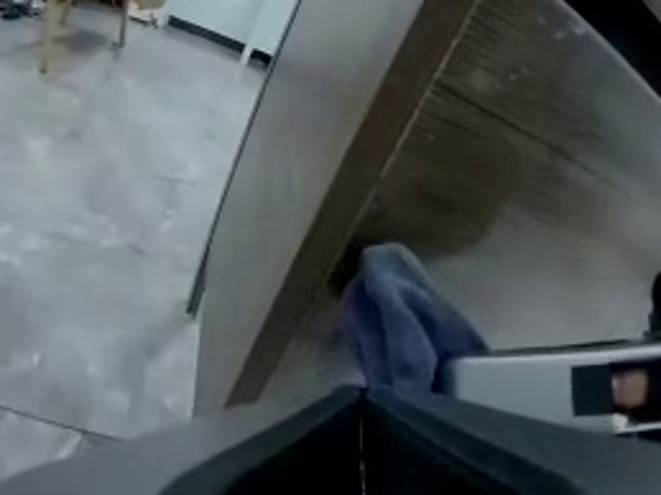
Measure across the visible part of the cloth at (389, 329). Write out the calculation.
Physical span ≈ 5.1 cm
Opposite edges: (354, 359), (437, 291)
Span in pixels = sqrt((437 - 354)^2 + (359 - 291)^2) = 107 px
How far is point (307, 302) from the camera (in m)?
0.201
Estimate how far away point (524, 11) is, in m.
0.146
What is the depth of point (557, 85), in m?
0.169
